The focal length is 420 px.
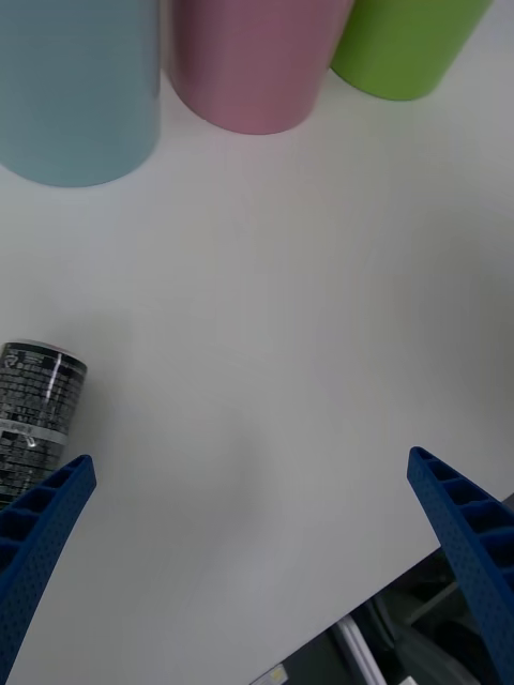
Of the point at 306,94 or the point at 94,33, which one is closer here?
the point at 94,33

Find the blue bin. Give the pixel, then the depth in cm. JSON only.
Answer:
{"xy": [80, 95], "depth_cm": 26.6}

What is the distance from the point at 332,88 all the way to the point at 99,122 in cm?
26.0

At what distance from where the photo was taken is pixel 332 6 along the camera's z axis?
298 mm

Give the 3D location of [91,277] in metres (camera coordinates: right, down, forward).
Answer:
(-0.121, -0.050, 0.310)

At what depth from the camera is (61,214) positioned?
0.33 metres

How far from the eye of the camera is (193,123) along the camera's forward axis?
1.255 ft

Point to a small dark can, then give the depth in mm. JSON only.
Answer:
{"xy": [32, 429], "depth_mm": 232}

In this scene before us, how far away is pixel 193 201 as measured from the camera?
351 mm

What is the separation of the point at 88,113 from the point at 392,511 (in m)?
0.34

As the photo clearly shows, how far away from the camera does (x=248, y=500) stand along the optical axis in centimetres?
26.8

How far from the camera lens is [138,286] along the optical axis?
313 mm

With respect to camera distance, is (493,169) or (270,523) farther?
(493,169)

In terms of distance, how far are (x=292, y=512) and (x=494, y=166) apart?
0.40 m

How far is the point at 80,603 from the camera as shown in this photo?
0.23 metres

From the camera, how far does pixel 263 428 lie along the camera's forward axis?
286mm

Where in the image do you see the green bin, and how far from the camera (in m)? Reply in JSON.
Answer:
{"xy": [407, 44], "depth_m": 0.383}

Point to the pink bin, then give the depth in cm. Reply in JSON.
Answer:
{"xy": [253, 64], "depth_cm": 32.7}

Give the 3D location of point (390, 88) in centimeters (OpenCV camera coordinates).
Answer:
(13.7, -26.2, 42.5)

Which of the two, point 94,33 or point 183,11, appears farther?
point 183,11

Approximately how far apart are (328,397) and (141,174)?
239mm
